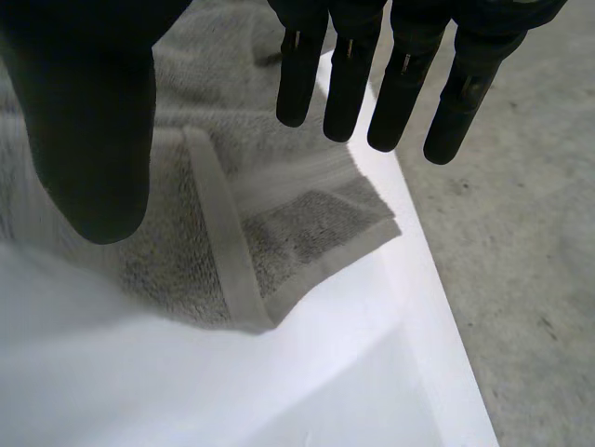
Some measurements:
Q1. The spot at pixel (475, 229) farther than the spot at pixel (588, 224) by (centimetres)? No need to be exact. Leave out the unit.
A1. 7

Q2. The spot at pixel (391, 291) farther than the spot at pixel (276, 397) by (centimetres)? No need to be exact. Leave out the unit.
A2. 16

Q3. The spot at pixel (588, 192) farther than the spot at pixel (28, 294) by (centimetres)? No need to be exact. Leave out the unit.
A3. 28

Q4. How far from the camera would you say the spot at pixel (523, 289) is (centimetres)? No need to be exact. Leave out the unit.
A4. 48

